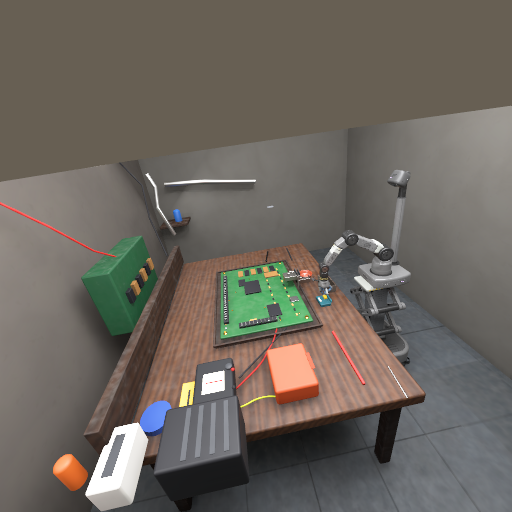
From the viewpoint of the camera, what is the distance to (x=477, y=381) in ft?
5.935

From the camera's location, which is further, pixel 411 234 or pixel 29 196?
pixel 411 234

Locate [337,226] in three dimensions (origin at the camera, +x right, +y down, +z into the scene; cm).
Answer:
(140.1, -50.7, 406.2)

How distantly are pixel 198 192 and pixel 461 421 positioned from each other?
361.0cm

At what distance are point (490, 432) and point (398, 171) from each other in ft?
5.816

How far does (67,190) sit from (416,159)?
9.961ft

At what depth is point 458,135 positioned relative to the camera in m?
1.858

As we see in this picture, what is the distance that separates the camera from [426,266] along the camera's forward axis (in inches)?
95.24

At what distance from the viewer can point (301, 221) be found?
12.917ft

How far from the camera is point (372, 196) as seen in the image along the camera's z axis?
312.8 cm

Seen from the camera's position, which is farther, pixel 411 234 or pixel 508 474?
pixel 411 234

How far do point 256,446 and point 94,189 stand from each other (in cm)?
240.9

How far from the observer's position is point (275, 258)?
2521 millimetres

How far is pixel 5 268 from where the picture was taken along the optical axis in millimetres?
1178

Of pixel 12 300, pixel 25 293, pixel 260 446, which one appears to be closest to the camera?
pixel 12 300

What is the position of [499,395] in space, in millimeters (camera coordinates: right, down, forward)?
(1753, 1004, 1702)

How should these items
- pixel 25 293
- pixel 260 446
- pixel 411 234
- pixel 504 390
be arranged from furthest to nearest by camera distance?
pixel 411 234
pixel 504 390
pixel 260 446
pixel 25 293

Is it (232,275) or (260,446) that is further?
(232,275)

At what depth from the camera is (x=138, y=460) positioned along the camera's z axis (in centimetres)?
96.1

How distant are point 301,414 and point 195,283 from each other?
1501 millimetres

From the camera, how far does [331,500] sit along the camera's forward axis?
1.334 meters

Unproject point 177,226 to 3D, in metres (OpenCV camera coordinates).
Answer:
(-1.116, -0.419, 3.360)

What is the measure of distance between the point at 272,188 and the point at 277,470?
3225 millimetres
